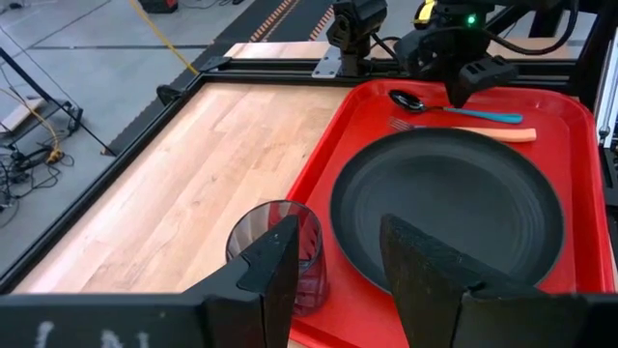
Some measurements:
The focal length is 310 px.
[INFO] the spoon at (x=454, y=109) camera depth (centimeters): 50.1
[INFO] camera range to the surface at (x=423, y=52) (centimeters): 39.5
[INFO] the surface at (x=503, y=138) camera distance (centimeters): 44.0
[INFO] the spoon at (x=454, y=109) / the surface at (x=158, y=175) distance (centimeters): 51.6
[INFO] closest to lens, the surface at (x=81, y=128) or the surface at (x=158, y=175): surface at (x=158, y=175)
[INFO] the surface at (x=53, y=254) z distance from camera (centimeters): 48.1
